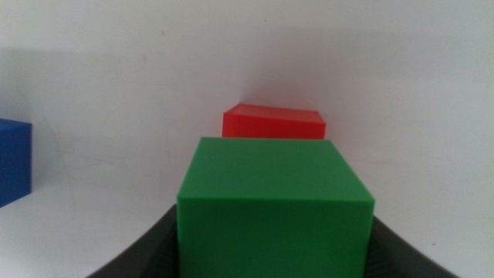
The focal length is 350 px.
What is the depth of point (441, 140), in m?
0.21
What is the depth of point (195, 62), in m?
0.21
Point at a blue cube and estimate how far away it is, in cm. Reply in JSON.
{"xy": [16, 130], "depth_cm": 22.0}
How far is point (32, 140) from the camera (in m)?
0.24
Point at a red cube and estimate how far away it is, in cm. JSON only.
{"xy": [251, 120], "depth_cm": 17.1}
